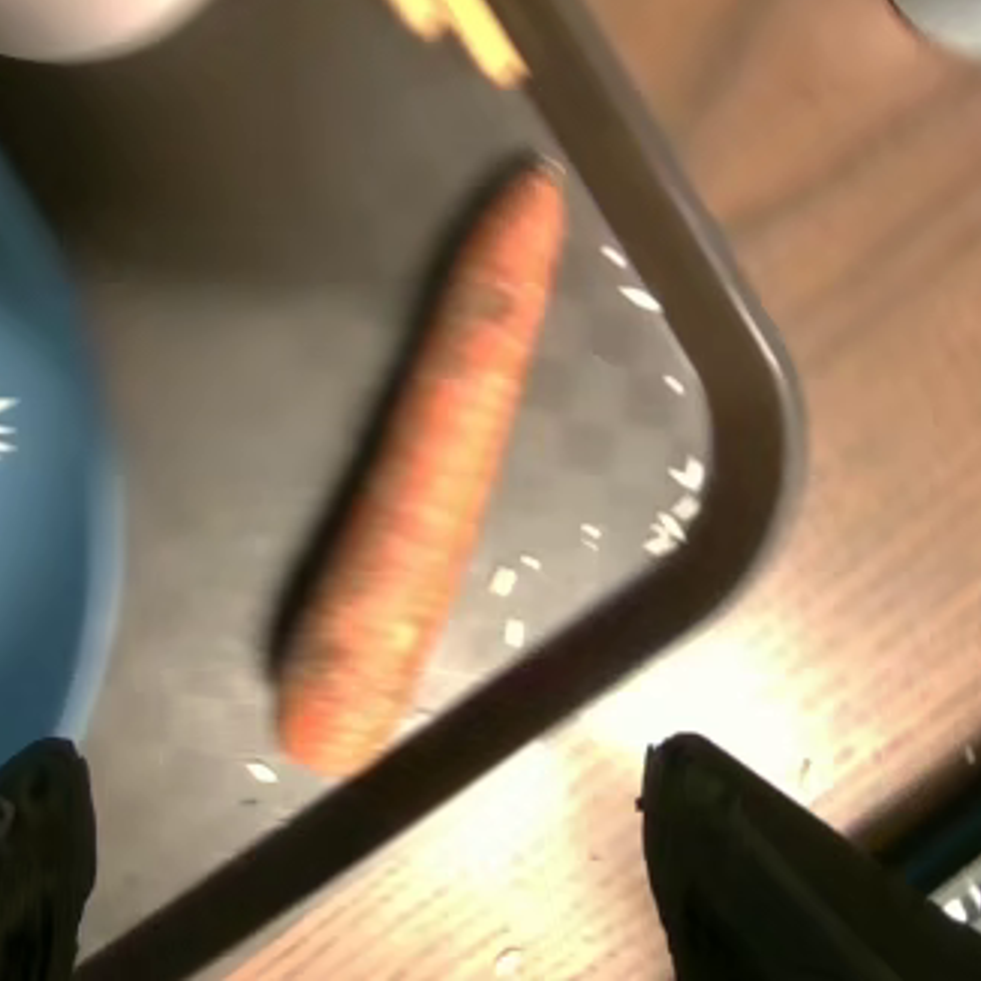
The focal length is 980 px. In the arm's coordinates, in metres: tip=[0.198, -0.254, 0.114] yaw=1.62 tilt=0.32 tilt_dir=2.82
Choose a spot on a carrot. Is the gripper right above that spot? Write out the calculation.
Carrot: pixel (395, 564)
Where the gripper would land: (288, 511)
Gap right in the image ≈ 0.020 m
Gap up in the image ≈ -0.006 m
Image right, in the arm's axes = (cos(yaw), sin(yaw)) = (cos(1.62), sin(1.62)) = (-0.049, 0.999)
Image up, in the arm's axes = (-sin(yaw), cos(yaw)) = (-0.999, -0.049)
Move = gap right * image right + gap up * image up = 0.020 * (-0.049, 0.999) + (-0.006) * (-0.999, -0.049) = (0.005, 0.020) m
Target = tip + move = (0.198, -0.254) + (0.005, 0.020) = (0.203, -0.234) m
Length of the move = sqrt(0.005^2 + 0.020^2) = 0.021 m
Lined up (within 0.02 m)? 0.021 >= 0.02, so no
